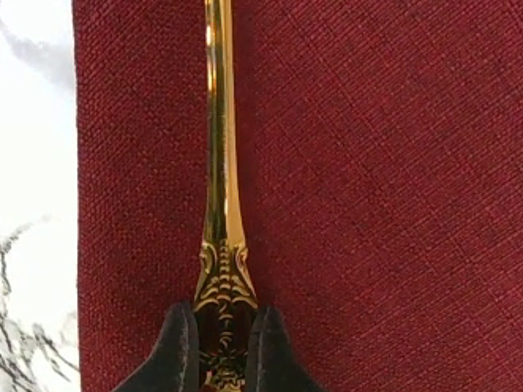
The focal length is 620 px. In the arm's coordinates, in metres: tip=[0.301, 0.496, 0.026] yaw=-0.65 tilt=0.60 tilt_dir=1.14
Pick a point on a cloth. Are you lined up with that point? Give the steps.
Cloth: at (498, 56)
Going straight down, the gripper lands at: (236, 314)
Offset right in the image ≈ 0.055 m
Offset up in the image ≈ 0.061 m
Image right, in the arm's axes = (cos(yaw), sin(yaw)) = (cos(-0.65), sin(-0.65)) = (0.796, -0.605)
Image up, in the arm's axes = (-sin(yaw), cos(yaw)) = (0.605, 0.796)
Move = offset right · image right + offset up · image up = 0.055 · (0.796, -0.605) + 0.061 · (0.605, 0.796) = (0.081, 0.015) m
Goal = tip + move = (0.301, 0.496) + (0.081, 0.015) = (0.382, 0.511) m
Distance to move = √(0.081² + 0.015²) = 0.082 m
Lined up (within 0.02 m)? 0.082 ≥ 0.02, so no
